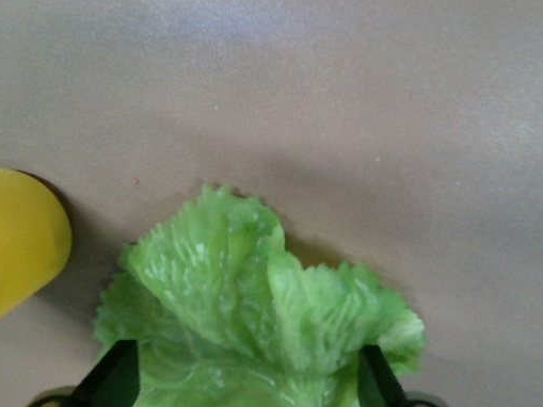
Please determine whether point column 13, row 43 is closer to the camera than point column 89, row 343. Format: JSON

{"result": true}

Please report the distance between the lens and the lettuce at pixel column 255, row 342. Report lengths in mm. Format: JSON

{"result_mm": 136}

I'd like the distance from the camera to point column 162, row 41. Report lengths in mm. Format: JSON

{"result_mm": 136}

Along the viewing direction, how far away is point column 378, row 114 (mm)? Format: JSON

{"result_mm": 133}

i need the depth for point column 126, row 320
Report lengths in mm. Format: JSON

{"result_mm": 150}

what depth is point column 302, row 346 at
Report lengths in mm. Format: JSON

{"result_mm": 133}

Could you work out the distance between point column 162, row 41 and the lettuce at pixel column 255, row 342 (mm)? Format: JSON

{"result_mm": 104}

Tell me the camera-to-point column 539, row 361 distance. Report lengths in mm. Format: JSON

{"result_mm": 147}

